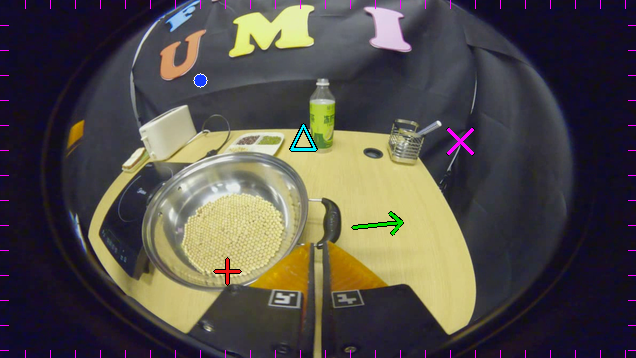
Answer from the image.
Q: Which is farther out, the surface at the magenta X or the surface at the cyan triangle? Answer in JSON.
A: {"answer": "surface at the magenta X"}
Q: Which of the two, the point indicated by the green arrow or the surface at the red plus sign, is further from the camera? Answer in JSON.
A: {"answer": "point indicated by the green arrow"}
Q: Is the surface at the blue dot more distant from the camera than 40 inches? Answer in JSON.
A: {"answer": false}
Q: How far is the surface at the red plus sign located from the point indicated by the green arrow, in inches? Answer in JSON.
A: {"answer_in": 11.4}
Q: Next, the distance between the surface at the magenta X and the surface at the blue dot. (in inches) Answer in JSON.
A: {"answer_in": 51.4}
